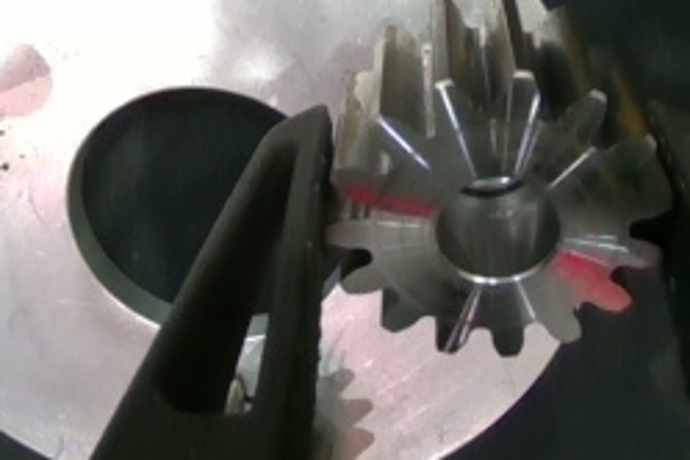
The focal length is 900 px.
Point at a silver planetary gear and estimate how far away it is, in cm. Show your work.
Position in the image: (494, 203)
Edges: (337, 160), (665, 187)
Apparent size = sqrt((665 - 337)^2 + (187 - 160)^2) = 329 px
Actual size: about 3.9 cm
Depth = focal length * actual size / apparent size = 900 * 3.9 / 329 = 10.7 cm
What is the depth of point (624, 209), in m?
0.105
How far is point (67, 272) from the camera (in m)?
0.163
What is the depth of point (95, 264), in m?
0.164
